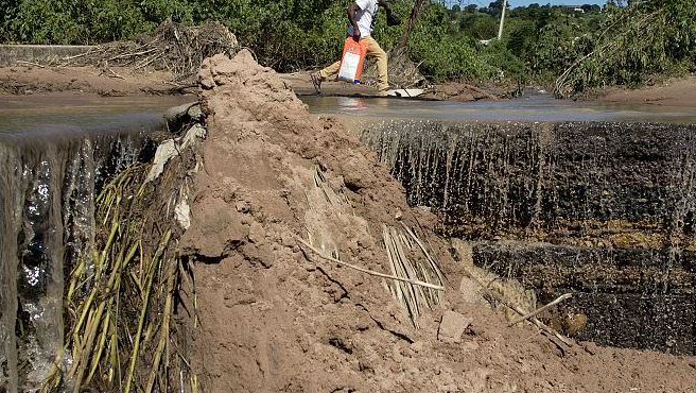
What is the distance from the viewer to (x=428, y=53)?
15.1 m

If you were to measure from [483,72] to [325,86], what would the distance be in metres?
6.07

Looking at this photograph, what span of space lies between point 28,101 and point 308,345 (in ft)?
14.0

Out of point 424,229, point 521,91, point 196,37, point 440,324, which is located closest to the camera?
point 440,324

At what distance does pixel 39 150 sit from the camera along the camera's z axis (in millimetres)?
3064

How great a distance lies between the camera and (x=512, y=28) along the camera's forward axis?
87.5 ft

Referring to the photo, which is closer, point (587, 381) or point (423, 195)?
point (587, 381)

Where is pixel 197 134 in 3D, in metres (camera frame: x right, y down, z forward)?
(-0.66, -0.27, 3.34)

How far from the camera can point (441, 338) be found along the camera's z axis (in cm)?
288

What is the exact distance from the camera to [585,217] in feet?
13.1

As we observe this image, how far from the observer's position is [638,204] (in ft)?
13.1

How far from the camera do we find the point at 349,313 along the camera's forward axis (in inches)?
111

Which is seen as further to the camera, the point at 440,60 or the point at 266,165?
the point at 440,60

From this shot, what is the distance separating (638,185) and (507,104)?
14.1 feet

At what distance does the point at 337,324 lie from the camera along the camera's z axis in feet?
9.10

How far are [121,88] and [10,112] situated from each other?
3637 mm

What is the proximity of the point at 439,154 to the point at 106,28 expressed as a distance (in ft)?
30.3

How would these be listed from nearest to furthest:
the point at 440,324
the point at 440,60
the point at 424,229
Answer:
the point at 440,324, the point at 424,229, the point at 440,60

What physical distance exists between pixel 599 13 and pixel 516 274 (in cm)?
1067

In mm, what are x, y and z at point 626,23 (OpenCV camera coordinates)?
(4485, -2771, 12051)

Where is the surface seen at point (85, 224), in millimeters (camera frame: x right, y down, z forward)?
(-1099, 119, 3161)

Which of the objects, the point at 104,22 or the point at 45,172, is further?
the point at 104,22

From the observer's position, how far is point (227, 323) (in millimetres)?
2733
